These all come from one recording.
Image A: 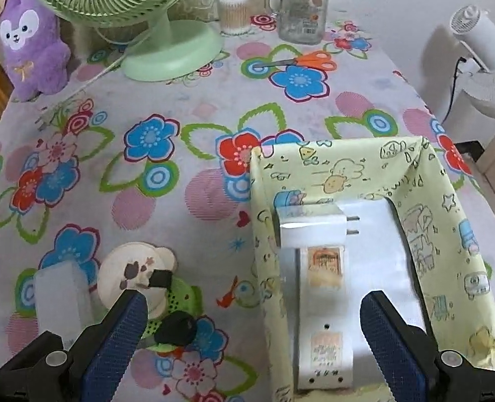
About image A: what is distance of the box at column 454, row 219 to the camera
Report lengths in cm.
19.7
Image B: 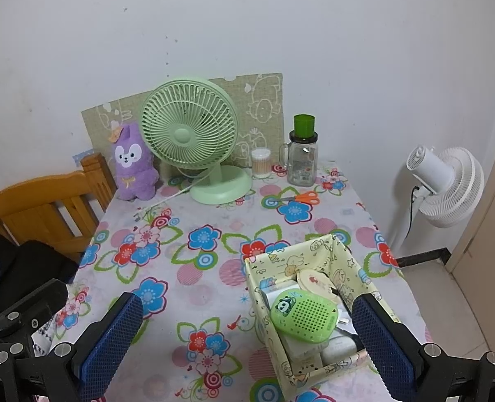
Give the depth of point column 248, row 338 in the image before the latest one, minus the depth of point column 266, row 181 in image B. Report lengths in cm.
-46.1
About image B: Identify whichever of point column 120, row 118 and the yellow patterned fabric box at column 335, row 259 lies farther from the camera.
point column 120, row 118
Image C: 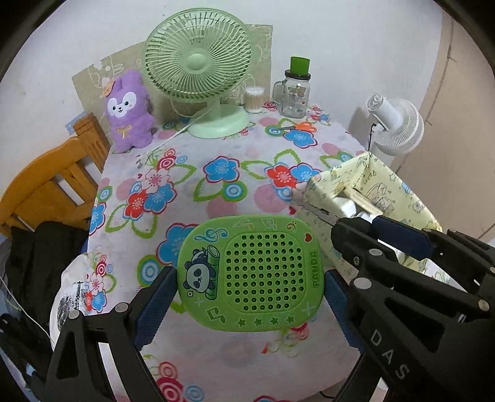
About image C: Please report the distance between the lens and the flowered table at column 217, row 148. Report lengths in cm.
42.6
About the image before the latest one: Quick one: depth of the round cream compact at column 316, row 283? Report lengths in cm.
38.4
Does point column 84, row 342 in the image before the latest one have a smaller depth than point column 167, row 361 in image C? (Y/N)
Y
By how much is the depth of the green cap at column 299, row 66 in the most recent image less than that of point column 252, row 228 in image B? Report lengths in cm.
19.8
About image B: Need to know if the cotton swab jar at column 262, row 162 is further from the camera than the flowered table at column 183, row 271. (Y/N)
Y
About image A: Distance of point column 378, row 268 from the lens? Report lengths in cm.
27.1
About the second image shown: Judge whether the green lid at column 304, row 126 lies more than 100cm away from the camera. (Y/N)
N
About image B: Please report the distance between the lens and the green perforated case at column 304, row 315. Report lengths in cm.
31.6
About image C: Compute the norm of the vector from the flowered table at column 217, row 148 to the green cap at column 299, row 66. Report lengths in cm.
31.9
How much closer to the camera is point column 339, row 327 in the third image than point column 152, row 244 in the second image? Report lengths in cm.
33.8
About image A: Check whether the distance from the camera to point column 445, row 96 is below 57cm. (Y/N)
N
